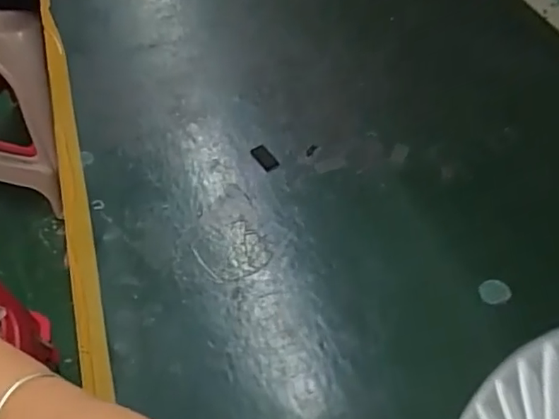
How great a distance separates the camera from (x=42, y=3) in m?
0.49

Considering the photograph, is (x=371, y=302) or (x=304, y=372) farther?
(x=371, y=302)

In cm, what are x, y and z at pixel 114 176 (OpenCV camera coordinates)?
(-11.5, -2.3, 37.7)

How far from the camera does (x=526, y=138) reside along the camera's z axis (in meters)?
0.38

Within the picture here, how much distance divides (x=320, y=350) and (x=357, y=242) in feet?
0.25

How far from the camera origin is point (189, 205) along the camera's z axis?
0.36 metres

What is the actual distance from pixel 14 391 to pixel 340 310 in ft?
0.56

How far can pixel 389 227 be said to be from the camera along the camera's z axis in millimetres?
349

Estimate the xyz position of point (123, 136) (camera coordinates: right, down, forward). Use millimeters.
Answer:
(-116, -54, 401)

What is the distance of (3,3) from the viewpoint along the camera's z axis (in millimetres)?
912

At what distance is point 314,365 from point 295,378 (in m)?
0.01

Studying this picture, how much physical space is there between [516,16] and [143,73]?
0.997 feet

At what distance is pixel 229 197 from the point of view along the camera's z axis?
36.1 cm

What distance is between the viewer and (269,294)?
31.4 cm

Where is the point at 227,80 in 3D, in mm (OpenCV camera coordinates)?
(-42, -103, 440)

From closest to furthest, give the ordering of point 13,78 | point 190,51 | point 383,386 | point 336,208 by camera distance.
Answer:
1. point 383,386
2. point 336,208
3. point 190,51
4. point 13,78

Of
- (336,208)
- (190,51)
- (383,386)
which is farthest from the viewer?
(190,51)

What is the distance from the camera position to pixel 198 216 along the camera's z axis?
1.153 ft

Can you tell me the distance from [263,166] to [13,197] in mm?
1014

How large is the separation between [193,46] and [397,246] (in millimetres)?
259

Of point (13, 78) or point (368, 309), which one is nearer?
point (368, 309)

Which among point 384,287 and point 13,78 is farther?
point 13,78

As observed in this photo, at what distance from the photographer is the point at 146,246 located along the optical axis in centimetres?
33.7
